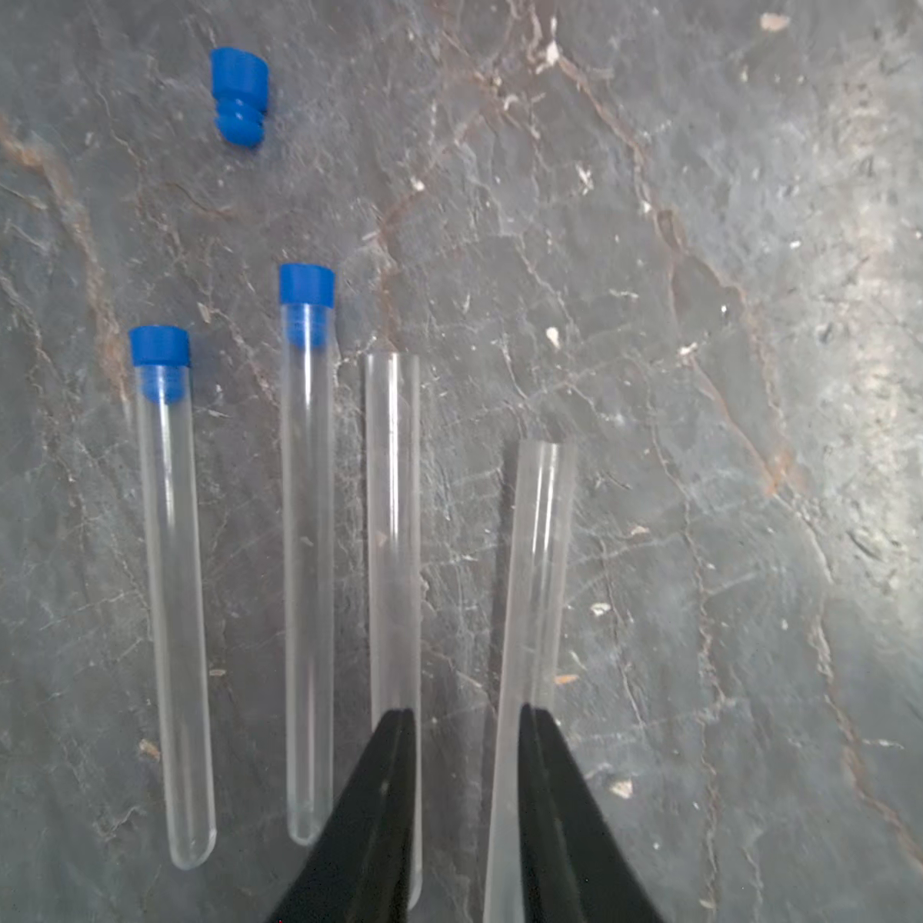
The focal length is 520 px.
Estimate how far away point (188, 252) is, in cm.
16.8
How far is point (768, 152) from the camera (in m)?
0.128
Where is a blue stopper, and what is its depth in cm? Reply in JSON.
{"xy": [241, 74], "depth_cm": 14.8}
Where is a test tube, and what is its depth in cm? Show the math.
Location: (159, 344)
Opposite edges: (158, 326), (197, 865)
Span in pixels = √((197 - 158)² + (865 - 326)²) = 540 px
Real span ≈ 16.7 cm
Depth = focal length × real span / span in pixels = 520 × 16.7 / 540 = 16.1 cm
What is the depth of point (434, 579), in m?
0.151
